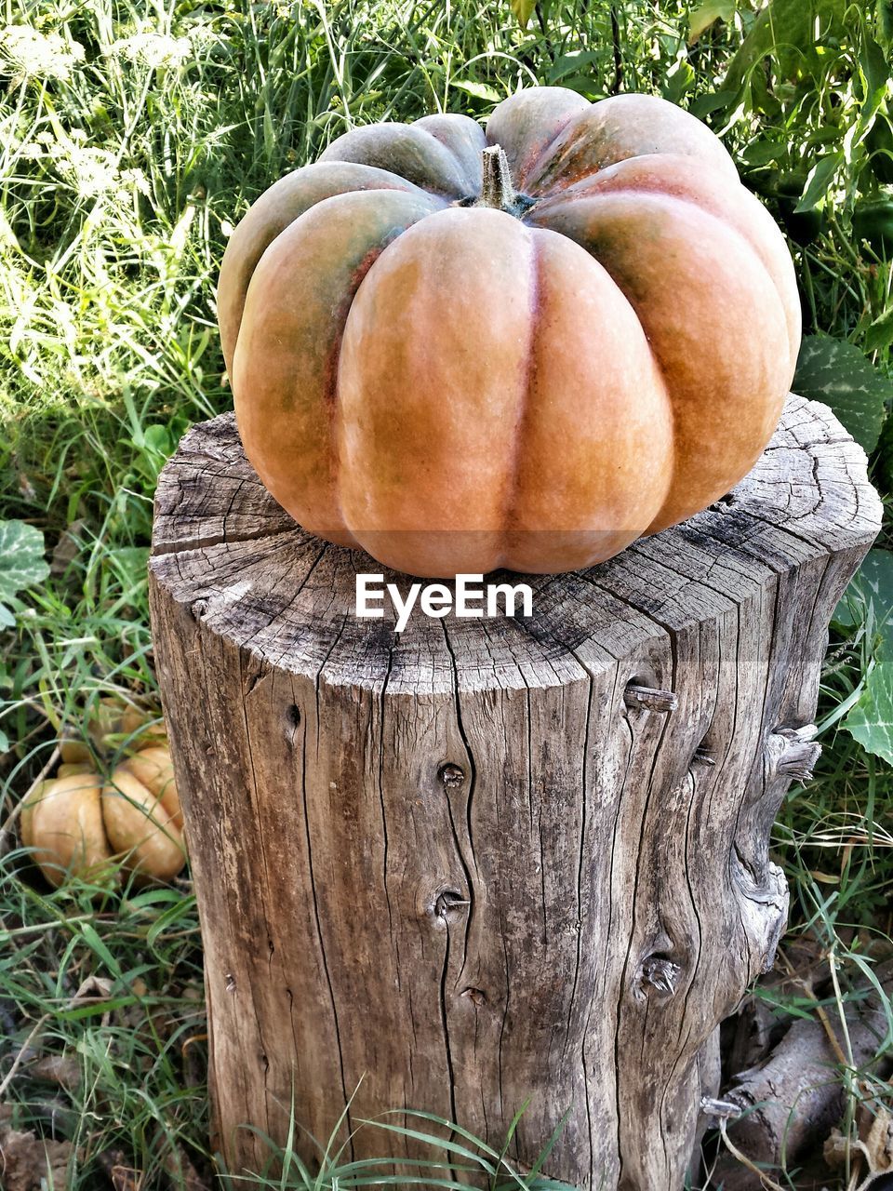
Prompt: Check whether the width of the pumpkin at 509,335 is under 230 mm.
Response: no

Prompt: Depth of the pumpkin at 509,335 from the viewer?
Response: 914 mm, roughly.

